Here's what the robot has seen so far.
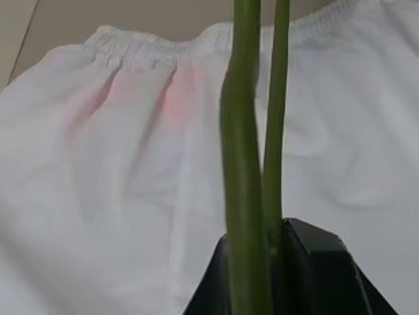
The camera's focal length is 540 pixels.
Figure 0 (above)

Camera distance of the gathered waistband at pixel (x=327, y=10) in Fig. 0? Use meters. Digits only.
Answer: 0.31
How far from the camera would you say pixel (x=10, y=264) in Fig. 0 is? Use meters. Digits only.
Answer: 0.25
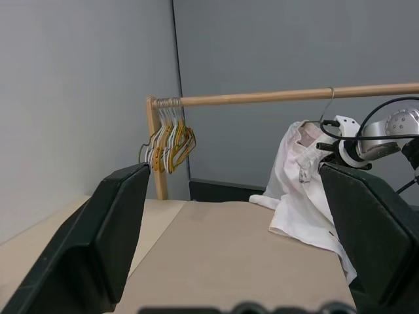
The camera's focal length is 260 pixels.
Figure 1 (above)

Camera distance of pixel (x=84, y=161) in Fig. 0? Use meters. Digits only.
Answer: 0.29
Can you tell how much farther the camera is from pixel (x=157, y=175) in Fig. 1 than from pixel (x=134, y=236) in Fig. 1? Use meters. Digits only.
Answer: 0.70
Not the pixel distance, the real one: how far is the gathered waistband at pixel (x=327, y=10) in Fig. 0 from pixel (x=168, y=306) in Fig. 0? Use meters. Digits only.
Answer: 0.19
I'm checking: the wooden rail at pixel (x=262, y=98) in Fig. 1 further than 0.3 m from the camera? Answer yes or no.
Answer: Yes
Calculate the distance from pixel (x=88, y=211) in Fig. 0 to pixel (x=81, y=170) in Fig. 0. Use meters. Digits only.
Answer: 0.03
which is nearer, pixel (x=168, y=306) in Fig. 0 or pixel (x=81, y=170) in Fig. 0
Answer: pixel (x=168, y=306) in Fig. 0
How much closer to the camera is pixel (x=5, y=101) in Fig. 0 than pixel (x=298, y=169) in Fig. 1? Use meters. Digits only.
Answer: 0.29
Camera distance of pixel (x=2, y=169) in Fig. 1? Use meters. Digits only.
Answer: 0.59
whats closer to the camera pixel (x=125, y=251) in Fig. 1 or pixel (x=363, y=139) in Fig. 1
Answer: pixel (x=125, y=251) in Fig. 1
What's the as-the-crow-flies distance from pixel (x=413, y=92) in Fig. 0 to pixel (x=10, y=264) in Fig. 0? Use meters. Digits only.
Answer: 0.21
